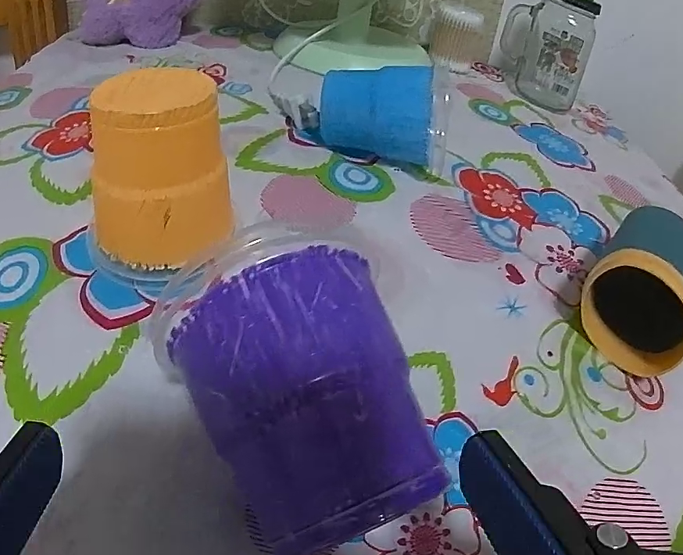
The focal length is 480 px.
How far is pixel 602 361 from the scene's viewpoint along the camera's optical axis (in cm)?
21.9

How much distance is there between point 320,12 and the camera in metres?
0.539

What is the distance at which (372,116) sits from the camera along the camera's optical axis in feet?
0.930

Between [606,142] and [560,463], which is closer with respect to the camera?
[560,463]

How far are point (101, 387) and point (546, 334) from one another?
0.203 metres

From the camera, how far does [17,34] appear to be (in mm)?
445

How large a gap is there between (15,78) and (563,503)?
51.1cm

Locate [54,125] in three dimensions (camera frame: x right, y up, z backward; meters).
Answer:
(-0.207, 0.116, -0.296)

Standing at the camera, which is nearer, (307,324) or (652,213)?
(307,324)

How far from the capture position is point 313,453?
10.6 cm

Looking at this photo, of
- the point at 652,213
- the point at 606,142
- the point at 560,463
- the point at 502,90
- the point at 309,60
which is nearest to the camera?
the point at 560,463

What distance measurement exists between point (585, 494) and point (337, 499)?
12.4 centimetres

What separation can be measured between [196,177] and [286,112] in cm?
18.2

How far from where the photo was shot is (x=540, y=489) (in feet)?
0.284

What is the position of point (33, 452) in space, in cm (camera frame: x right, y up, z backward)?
(-6.6, -3.9, -8.4)

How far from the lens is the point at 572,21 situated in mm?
428

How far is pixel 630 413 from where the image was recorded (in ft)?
0.646

